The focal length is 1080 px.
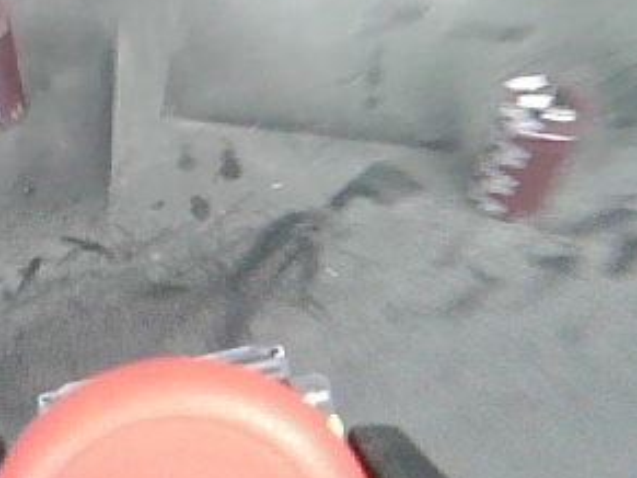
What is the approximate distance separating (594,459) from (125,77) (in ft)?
0.789

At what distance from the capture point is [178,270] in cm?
40.3

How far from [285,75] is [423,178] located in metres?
0.078

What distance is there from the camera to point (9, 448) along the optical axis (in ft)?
0.338

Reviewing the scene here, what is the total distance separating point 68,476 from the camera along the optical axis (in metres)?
0.095

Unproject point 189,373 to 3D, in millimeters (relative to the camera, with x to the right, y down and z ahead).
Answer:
(-12, 13, 102)

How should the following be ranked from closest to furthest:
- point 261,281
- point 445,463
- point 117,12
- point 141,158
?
point 445,463 < point 261,281 < point 141,158 < point 117,12

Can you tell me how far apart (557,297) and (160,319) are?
14.5 centimetres

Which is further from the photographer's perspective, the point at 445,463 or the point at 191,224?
the point at 191,224

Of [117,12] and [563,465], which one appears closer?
[563,465]

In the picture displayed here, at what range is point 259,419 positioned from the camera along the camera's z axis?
0.323ft

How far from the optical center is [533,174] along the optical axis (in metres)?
0.412

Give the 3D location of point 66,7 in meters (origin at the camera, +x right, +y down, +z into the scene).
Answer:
(-0.115, -0.106, 0.487)

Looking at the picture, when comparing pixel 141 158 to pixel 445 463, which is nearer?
pixel 445 463

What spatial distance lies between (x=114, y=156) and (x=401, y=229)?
118mm

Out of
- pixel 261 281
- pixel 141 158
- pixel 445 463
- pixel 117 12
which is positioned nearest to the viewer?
pixel 445 463

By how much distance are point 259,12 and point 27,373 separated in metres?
0.210

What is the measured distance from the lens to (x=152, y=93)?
0.459m

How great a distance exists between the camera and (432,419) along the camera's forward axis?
0.377 metres

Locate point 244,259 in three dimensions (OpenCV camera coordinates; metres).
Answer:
(-0.028, 0.008, 0.409)

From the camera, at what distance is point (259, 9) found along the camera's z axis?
497mm

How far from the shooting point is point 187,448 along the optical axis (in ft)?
0.316

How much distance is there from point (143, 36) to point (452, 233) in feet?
0.541
